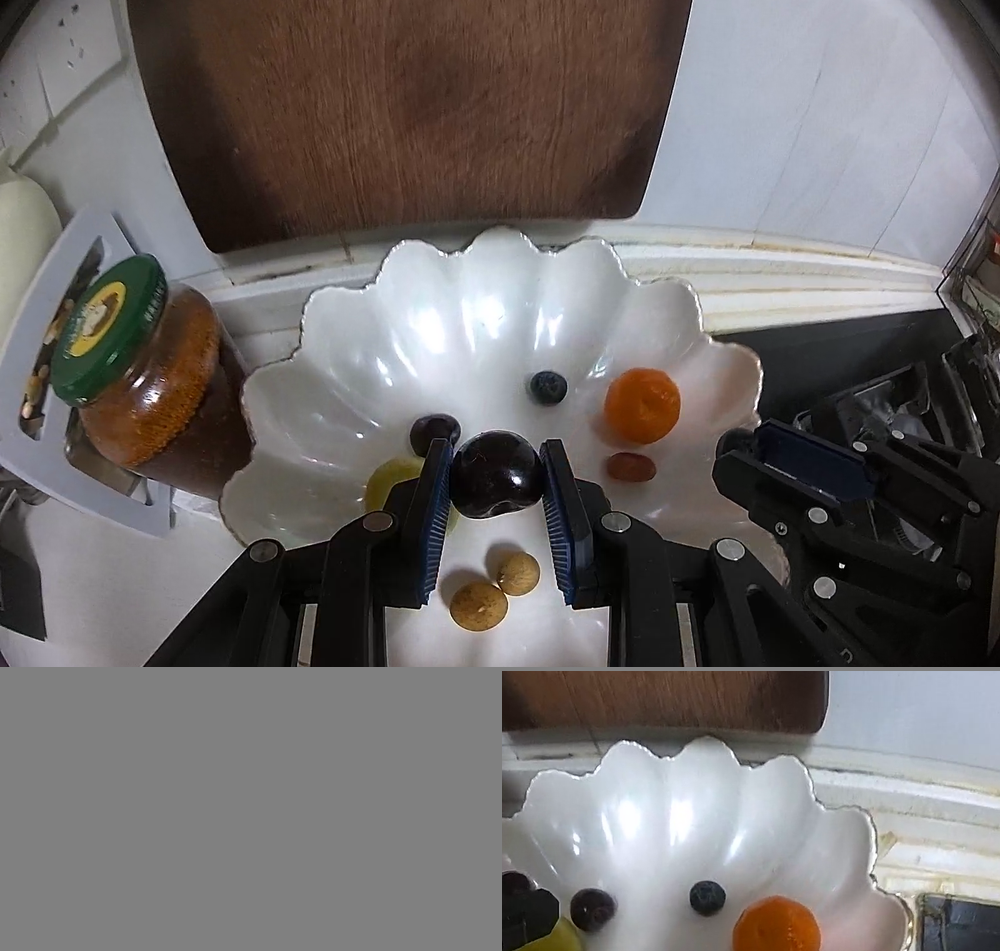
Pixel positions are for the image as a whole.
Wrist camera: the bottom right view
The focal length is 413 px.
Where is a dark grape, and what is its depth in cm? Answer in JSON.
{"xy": [593, 909], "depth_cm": 24.3}
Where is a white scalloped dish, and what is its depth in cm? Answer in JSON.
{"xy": [697, 814], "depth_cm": 27.8}
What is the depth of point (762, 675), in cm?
19.1
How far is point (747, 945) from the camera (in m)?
0.202
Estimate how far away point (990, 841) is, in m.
0.247
